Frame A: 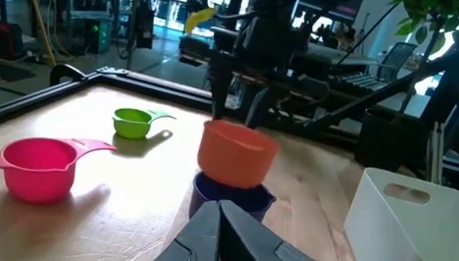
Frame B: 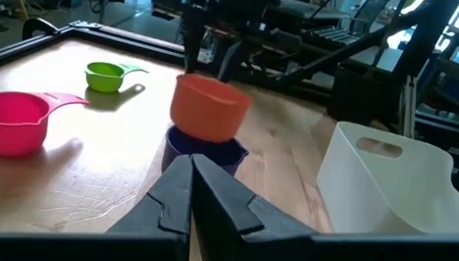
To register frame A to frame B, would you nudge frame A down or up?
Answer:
up
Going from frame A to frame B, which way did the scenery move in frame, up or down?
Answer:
up
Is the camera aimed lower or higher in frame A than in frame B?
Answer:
higher
